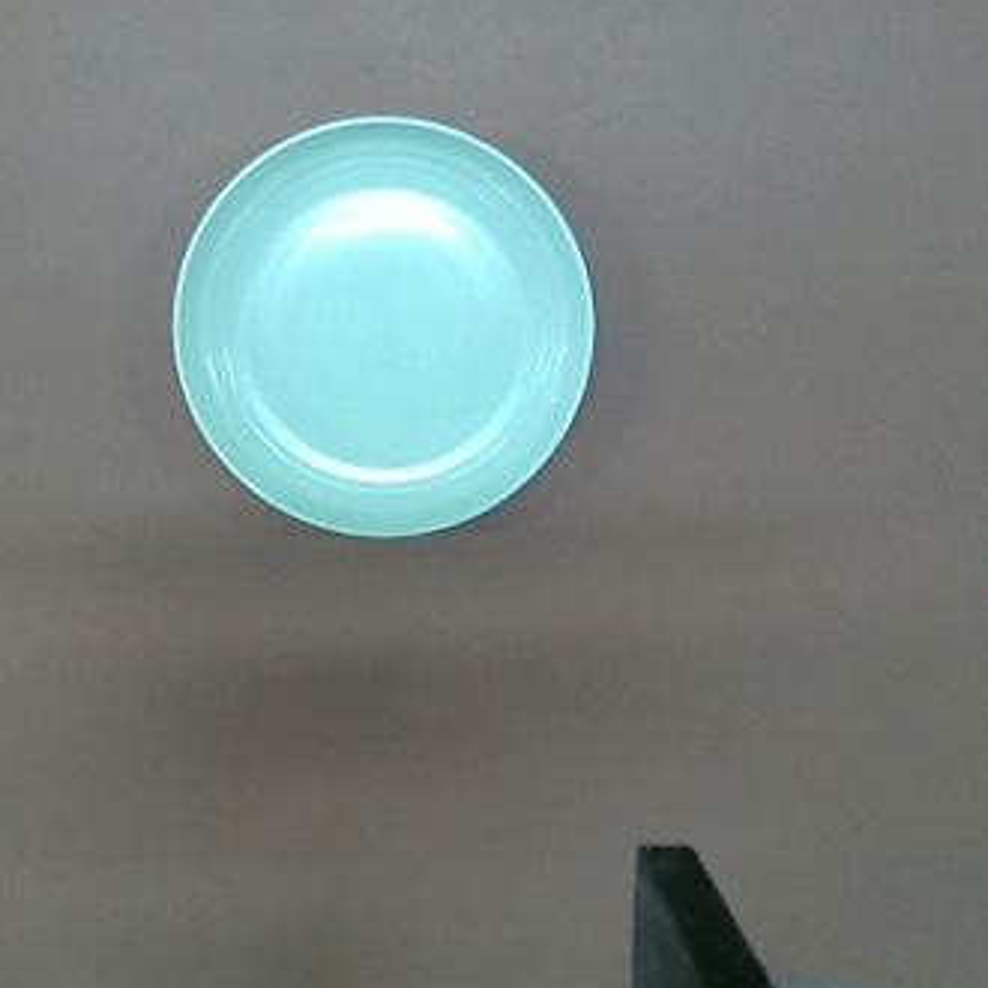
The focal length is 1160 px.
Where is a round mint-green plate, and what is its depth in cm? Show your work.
Pixel: (381, 300)
Edges: (175, 326), (591, 326)
Size in pixels = 591 - 175 = 416 px
Actual size ≈ 19.5 cm
Distance from the camera = focal length * actual size / size in pixels = 1160 * 19.5 / 416 = 54.4 cm
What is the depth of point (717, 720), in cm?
59.3
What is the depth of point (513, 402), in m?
0.564
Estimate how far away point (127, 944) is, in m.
0.621
